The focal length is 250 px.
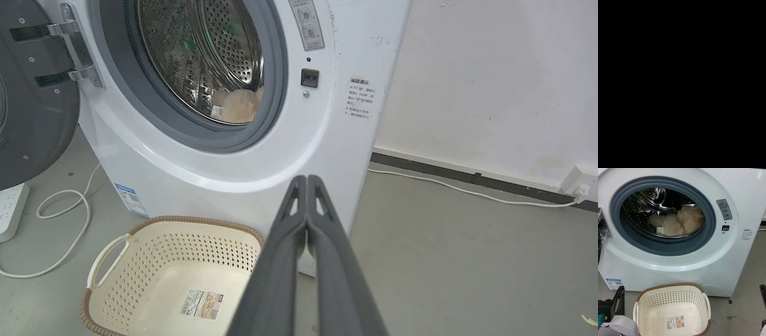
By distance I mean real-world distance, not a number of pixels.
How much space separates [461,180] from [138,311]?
3.358 feet

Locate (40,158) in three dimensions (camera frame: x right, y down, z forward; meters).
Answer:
(-0.493, -0.018, 0.453)

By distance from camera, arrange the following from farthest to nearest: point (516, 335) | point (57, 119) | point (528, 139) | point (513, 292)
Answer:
1. point (528, 139)
2. point (513, 292)
3. point (516, 335)
4. point (57, 119)

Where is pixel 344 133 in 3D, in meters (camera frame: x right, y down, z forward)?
(0.058, -0.045, 0.323)

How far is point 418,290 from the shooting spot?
592 mm

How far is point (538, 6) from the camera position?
0.55m

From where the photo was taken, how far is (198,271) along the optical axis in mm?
603

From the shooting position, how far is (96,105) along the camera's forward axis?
475mm

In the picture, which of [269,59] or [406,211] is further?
[406,211]

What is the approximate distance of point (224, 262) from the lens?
605 mm

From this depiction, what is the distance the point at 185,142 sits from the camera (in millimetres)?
477

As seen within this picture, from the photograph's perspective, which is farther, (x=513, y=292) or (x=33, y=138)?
(x=513, y=292)

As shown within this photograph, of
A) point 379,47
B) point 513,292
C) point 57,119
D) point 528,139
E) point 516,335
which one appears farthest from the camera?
point 528,139

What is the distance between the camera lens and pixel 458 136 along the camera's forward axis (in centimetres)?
80.3

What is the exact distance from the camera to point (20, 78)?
1.220 feet

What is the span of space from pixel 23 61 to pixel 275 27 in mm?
410

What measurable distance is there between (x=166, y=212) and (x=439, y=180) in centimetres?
88.3

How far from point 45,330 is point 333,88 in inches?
29.63

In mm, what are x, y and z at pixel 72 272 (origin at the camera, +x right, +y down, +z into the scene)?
(-563, 260, 592)

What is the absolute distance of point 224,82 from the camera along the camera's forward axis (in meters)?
0.68

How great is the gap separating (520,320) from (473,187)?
44.1 cm

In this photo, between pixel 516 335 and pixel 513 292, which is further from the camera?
pixel 513 292

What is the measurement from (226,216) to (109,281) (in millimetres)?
243
